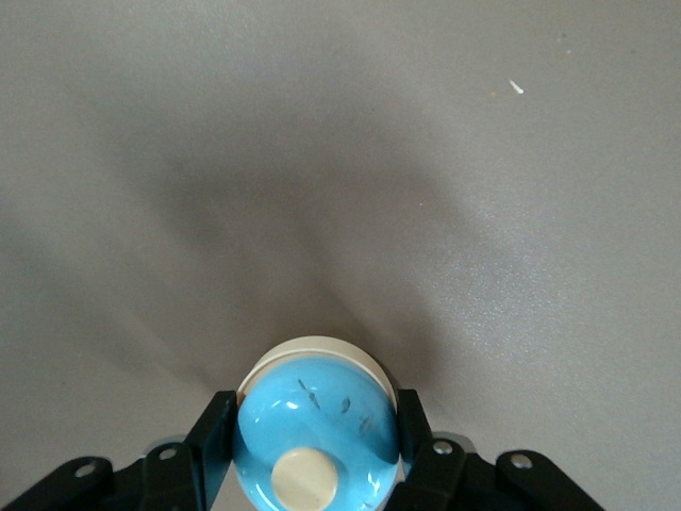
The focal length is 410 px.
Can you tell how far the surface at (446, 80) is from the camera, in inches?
The depth is 5.9 inches.
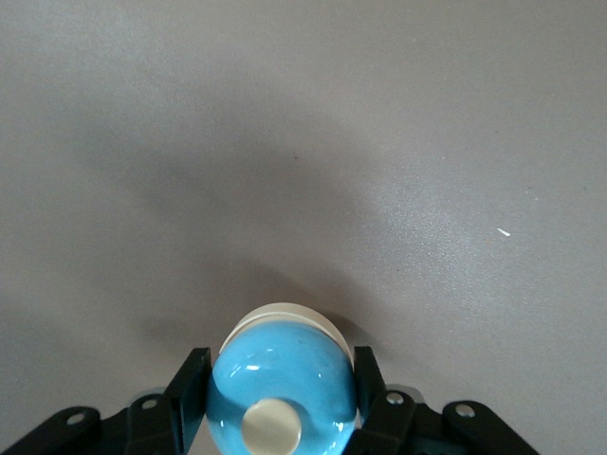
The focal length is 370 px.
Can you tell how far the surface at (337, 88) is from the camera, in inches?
The depth is 6.7 inches.
